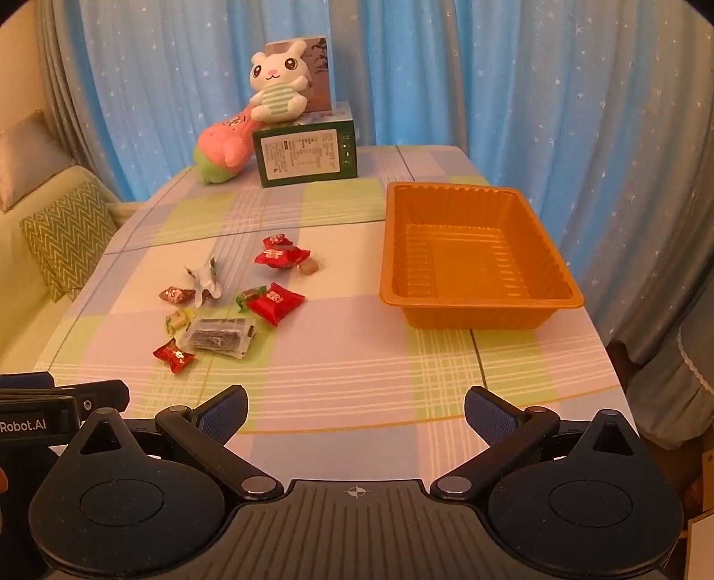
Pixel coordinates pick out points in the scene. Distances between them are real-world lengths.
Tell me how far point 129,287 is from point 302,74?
0.514 m

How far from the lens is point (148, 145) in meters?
1.061

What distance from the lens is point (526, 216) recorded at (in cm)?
41.5

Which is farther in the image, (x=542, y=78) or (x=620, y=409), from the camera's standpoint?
(x=542, y=78)

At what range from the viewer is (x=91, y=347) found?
364 millimetres

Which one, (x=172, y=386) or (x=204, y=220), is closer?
(x=172, y=386)

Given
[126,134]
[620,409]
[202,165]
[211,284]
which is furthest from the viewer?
[126,134]

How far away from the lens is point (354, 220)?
1.738 feet

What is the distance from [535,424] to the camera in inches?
3.05

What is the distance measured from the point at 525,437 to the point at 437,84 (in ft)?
3.045

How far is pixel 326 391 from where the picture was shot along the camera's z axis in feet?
1.032

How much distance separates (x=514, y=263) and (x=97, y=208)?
145.3 cm

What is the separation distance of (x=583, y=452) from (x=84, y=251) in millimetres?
1467

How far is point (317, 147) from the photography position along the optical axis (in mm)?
599

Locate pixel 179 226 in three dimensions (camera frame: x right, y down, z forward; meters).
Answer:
(-0.341, -0.159, 0.567)

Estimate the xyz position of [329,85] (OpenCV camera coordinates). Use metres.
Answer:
(-0.061, -0.496, 0.622)

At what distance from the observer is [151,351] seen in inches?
14.10

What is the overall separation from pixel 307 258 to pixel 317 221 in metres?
0.113

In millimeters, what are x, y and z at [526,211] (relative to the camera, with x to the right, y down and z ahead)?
(243, -140, 419)

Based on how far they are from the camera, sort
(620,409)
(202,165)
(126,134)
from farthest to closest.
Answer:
(126,134) → (202,165) → (620,409)

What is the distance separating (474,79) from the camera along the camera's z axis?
2.247ft

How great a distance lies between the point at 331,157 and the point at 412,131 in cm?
40.2

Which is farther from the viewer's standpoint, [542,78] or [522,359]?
[542,78]
